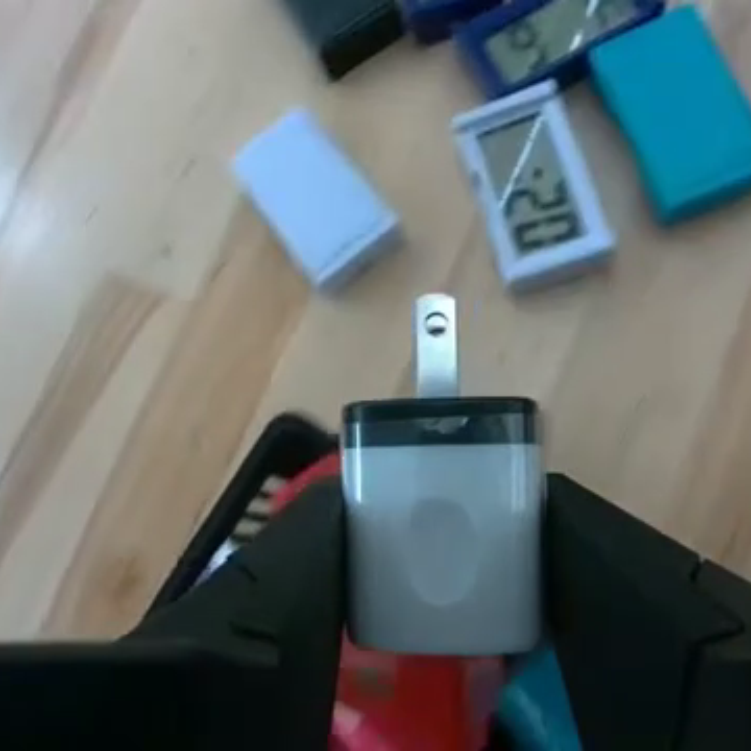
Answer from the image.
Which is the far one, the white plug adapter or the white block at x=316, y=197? the white block
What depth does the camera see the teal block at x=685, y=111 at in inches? 8.1 inches
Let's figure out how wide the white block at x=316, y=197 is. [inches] 1.4 inches
